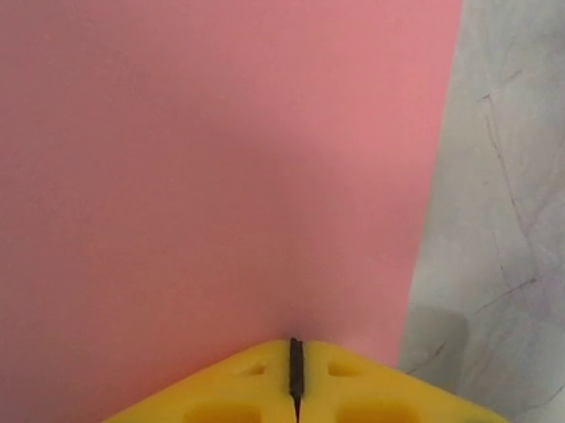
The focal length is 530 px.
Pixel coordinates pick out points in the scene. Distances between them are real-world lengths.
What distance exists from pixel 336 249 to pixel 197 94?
3.9 centimetres

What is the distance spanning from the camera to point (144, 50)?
6.6 centimetres

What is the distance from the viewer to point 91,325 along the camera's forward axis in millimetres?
74

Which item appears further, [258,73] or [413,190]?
[413,190]

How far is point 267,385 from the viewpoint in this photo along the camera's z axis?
7.5cm

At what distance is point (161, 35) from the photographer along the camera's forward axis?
0.218ft

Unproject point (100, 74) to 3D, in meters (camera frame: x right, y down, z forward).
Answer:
(-0.022, -0.017, 0.064)

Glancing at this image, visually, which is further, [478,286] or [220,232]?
[478,286]

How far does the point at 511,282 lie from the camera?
0.13 m

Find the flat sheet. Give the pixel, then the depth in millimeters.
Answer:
(138, 116), 68 millimeters

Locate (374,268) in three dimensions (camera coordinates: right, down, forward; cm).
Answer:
(1.8, 1.1, 10.3)

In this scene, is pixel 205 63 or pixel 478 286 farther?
pixel 478 286

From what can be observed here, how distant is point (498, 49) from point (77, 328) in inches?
3.59

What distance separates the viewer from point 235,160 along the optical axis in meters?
0.08

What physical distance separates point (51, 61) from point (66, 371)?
0.137ft

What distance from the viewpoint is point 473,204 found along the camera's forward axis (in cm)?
11.4

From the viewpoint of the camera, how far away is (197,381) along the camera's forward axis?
0.08m

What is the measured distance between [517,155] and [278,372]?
0.247 feet
